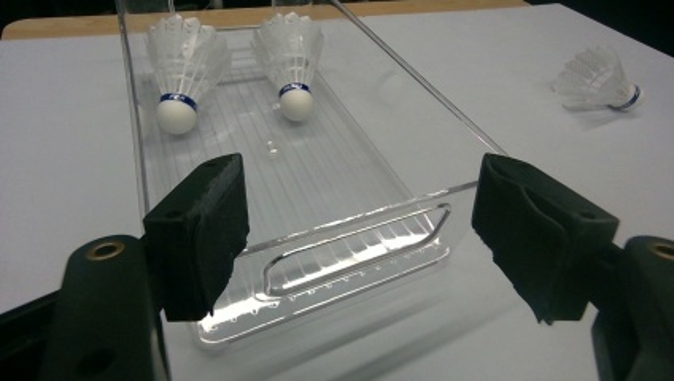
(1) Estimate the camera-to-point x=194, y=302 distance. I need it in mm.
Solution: 75 mm.
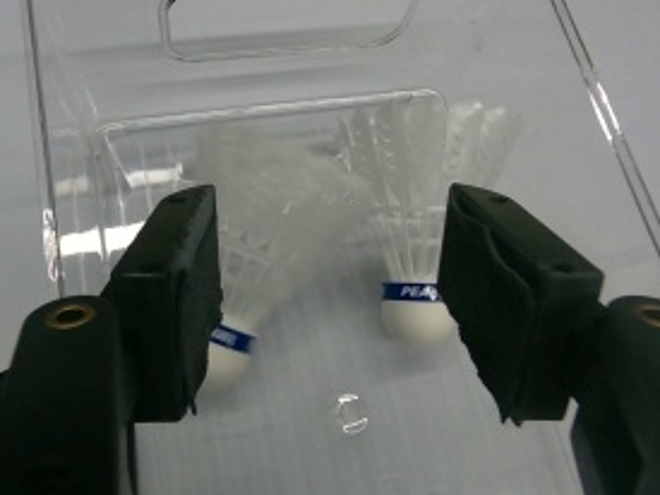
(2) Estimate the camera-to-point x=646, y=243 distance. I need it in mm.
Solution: 240 mm.
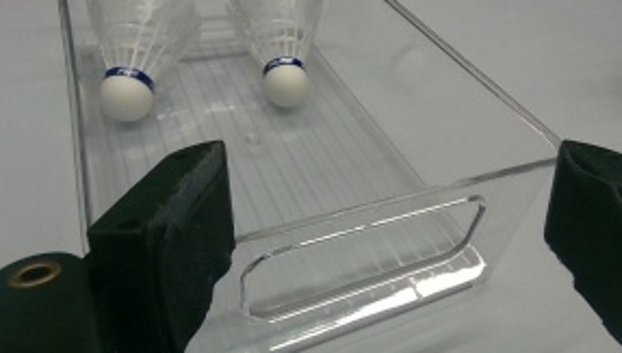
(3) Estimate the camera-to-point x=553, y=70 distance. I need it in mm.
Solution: 378 mm.
